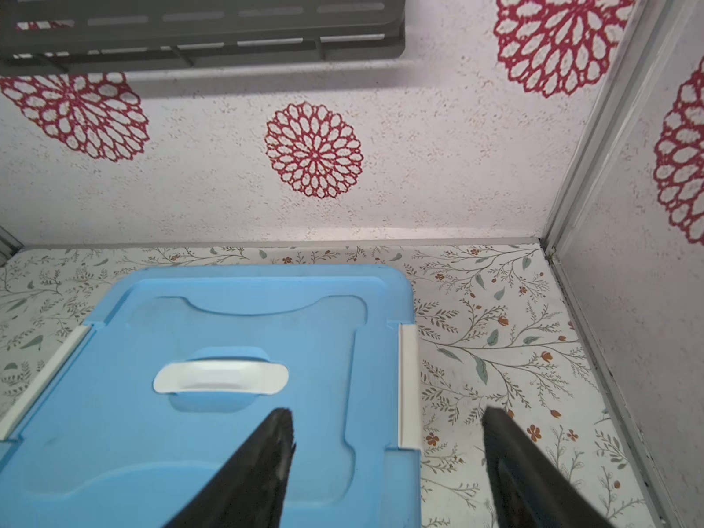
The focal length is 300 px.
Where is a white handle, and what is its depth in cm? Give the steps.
Pixel: (205, 375)
Edge pixels: (156, 375), (288, 377)
Size in the image = sqrt((288 - 156)^2 + (377 - 375)^2) = 132 px
Real size ≈ 11.5 cm
Depth = focal length * real size / size in the image = 300 * 11.5 / 132 = 26.1 cm
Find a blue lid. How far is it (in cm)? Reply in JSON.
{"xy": [117, 449], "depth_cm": 21.7}
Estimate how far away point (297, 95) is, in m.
0.455
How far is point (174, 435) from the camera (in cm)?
22.2
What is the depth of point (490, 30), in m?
0.389
